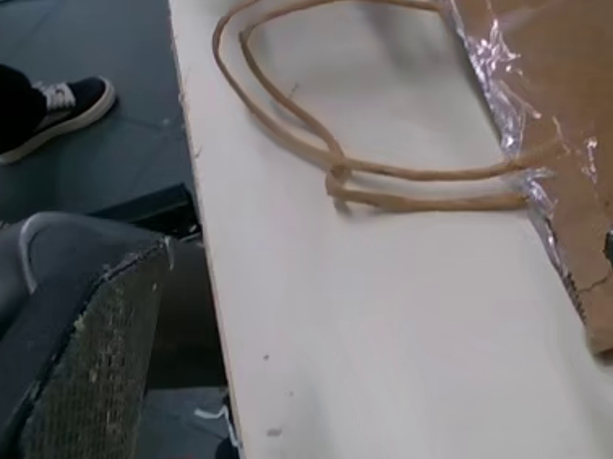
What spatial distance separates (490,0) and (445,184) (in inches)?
2.84

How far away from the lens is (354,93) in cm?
23.8

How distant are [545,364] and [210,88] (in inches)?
6.28

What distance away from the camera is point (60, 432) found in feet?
0.21

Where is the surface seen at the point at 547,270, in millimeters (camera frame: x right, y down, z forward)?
(71, 12, 187)

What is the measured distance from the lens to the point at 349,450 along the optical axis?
0.577 feet

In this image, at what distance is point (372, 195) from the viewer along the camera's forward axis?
213 millimetres

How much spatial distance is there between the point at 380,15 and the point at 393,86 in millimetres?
39

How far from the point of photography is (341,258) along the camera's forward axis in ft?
0.68

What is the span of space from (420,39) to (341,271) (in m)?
0.10

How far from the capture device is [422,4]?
0.825 ft

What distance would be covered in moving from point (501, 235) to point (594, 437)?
62 millimetres

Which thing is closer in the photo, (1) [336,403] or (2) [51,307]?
(2) [51,307]

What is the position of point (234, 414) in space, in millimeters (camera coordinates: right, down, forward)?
(-21, 53, 189)

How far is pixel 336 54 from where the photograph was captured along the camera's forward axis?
0.25 meters

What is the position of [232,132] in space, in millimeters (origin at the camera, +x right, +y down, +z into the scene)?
(-27, -36, 240)

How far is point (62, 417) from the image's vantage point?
66 millimetres

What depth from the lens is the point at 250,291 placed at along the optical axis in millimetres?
207

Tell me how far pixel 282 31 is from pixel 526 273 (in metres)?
0.14

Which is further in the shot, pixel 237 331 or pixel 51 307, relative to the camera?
pixel 237 331
